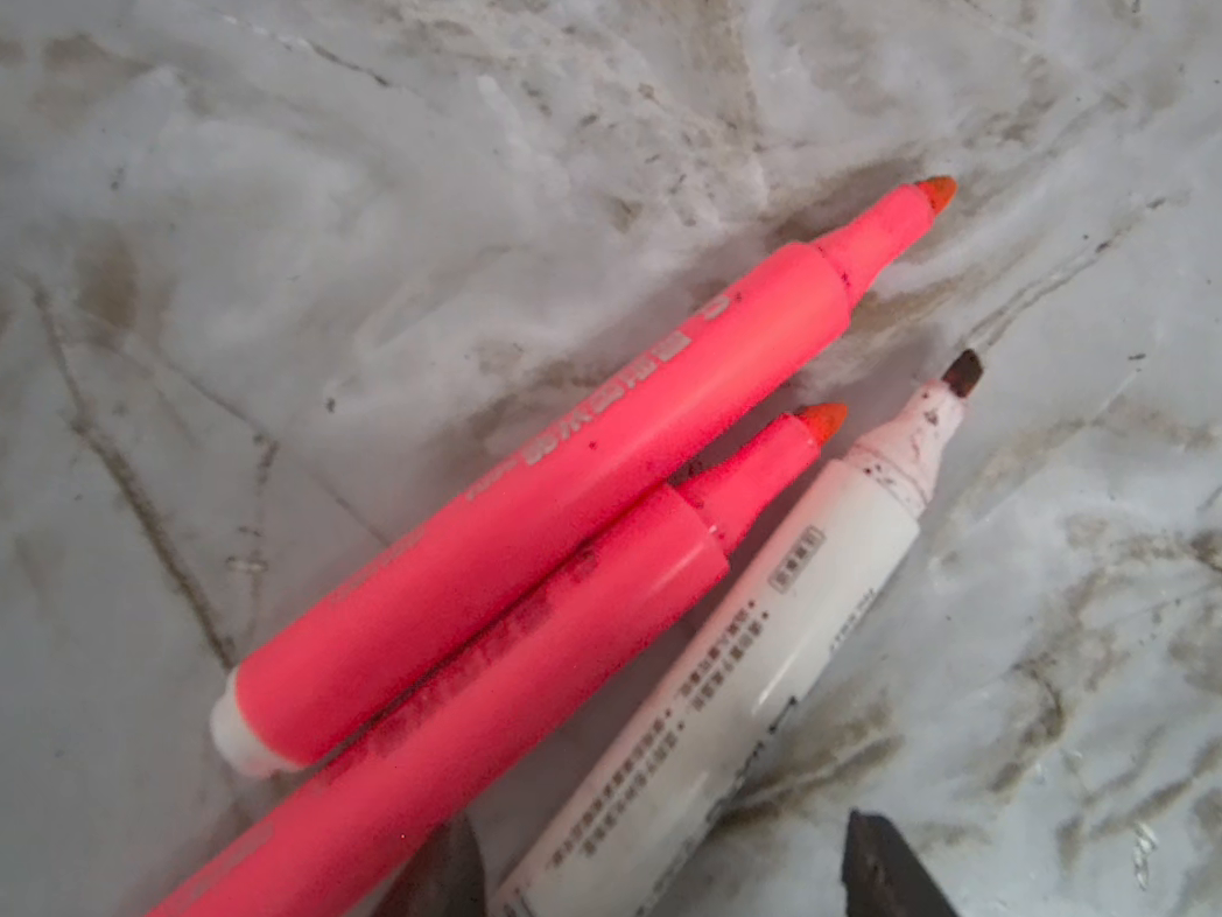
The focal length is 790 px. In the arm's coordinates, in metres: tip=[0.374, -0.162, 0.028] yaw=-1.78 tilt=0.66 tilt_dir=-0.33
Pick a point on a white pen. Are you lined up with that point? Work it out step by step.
White pen: pixel (604, 861)
Spot straight below the gripper: (674, 855)
Offset right in the image ≈ -0.008 m
Offset up in the image ≈ 0.000 m
Image right, in the arm's axes = (cos(yaw), sin(yaw)) = (cos(-1.78), sin(-1.78)) = (-0.208, -0.978)
Image up, in the arm's axes = (-sin(yaw), cos(yaw)) = (0.978, -0.208)
Move = offset right × image right + offset up × image up = -0.008 × (-0.208, -0.978) + 0.000 × (0.978, -0.208) = (0.002, 0.008) m
Target = tip + move = (0.374, -0.162) + (0.002, 0.008) = (0.376, -0.154) m
Length of the move = √(0.002² + 0.008²) = 0.008 m
Lined up (within 0.02 m)? 0.008 < 0.02, so yes
